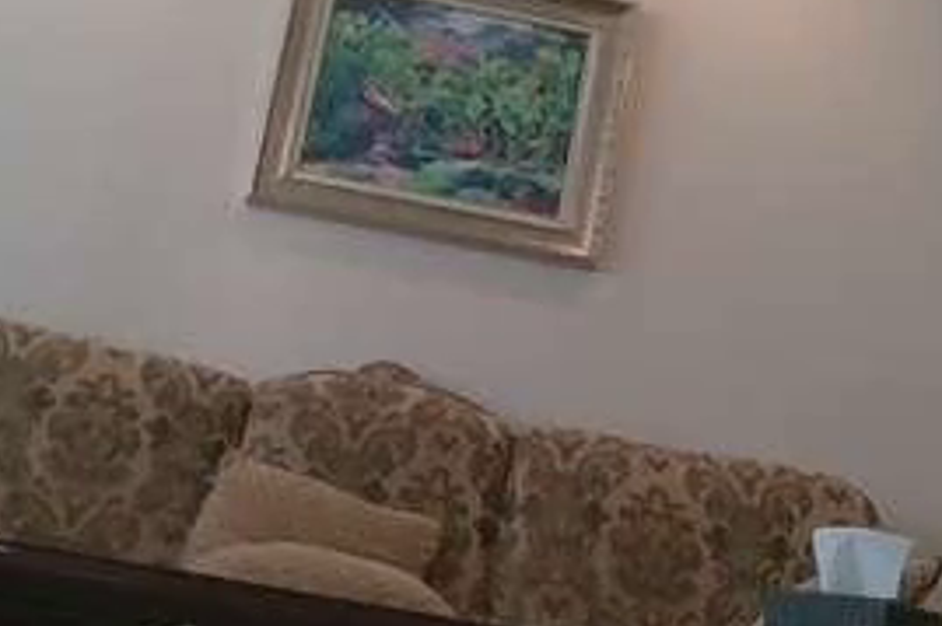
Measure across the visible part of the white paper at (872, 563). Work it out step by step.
True size: about 7.9 cm
Edges: (817, 563), (905, 563)
Size in the image = 905 - 817 = 88 px
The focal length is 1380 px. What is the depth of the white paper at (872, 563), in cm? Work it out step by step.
Distance from the camera = focal length * true size / size in the image = 1380 * 7.9 / 88 = 123.9 cm
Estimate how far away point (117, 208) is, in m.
3.044
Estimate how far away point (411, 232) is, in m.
3.093
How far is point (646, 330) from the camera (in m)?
3.093
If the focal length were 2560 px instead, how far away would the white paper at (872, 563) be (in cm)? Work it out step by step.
Distance from the camera = focal length * true size / size in the image = 2560 * 7.9 / 88 = 229.8 cm
